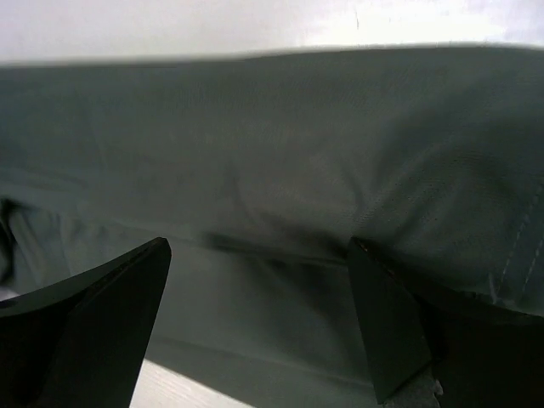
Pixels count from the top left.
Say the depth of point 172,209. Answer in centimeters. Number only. 19.8
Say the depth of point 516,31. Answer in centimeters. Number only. 10.9
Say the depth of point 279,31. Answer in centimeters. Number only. 14.5
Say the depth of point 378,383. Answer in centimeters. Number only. 10.9
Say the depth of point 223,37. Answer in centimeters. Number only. 15.8
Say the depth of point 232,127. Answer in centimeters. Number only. 16.4
